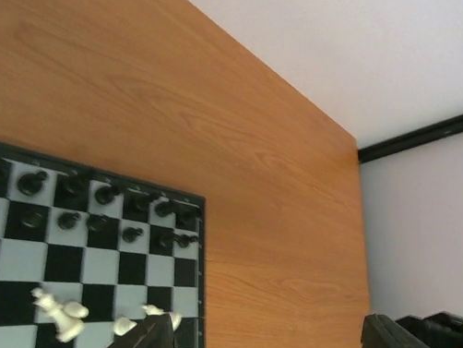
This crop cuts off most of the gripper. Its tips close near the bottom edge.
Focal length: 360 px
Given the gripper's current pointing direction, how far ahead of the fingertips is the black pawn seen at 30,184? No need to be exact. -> 8 in.
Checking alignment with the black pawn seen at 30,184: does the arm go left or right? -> Left.
